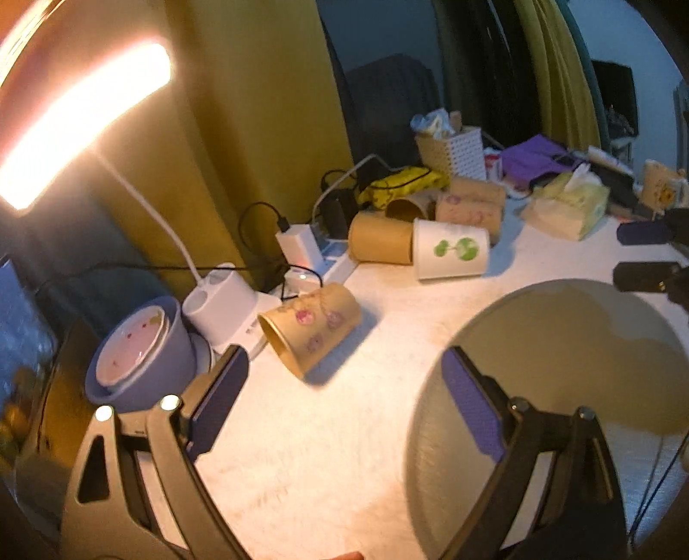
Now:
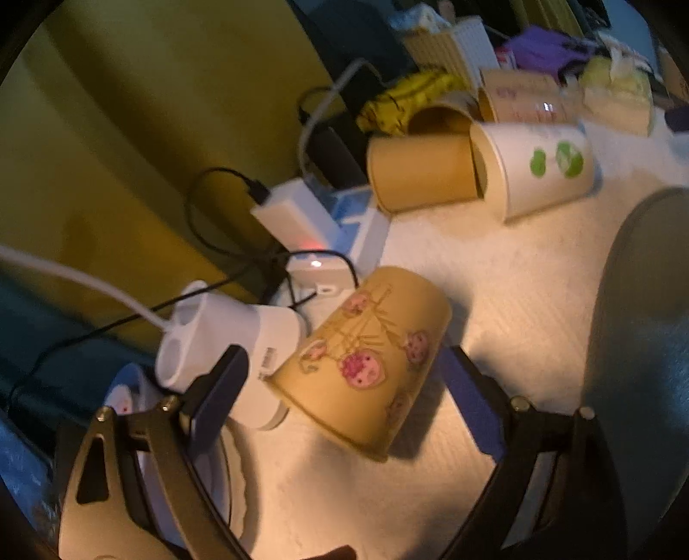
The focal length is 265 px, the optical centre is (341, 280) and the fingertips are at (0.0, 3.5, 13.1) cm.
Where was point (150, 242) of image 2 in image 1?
[212, 229]
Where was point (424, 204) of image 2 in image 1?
[380, 261]
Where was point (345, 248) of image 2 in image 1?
[322, 272]
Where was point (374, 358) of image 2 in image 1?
[312, 314]
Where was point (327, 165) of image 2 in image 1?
[328, 220]
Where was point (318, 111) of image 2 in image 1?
[333, 185]
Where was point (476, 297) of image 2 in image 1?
[384, 316]
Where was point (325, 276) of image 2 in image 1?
[306, 285]
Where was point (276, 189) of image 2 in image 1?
[293, 226]
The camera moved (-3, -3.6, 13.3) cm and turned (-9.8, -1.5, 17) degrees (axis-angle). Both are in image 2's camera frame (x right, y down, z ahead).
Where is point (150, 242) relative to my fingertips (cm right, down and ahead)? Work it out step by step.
In image 1: (212, 229)
Lens distortion: too large to triangulate
Depth by eye ≈ 16.0 cm
Right of the camera ≈ -14.4 cm
Down from the camera ≈ -2.8 cm
Offset = (right, down, depth) - fingertips = (-14.4, -2.8, 16.0) - (0.0, 3.5, 13.1) = (-14.4, -6.3, 2.9) cm
If I closed now, would that point be between the fingertips? no
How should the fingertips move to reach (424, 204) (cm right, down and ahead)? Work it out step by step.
In image 1: (380, 261)
Lens distortion: too large to triangulate
Depth by eye ≈ 20.9 cm
Right of the camera ≈ 7.0 cm
Down from the camera ≈ -6.4 cm
Offset = (right, down, depth) - fingertips = (7.0, -6.4, 20.9) - (0.0, 3.5, 13.1) = (7.0, -9.9, 7.8) cm
If I closed now, would that point be between the fingertips? no
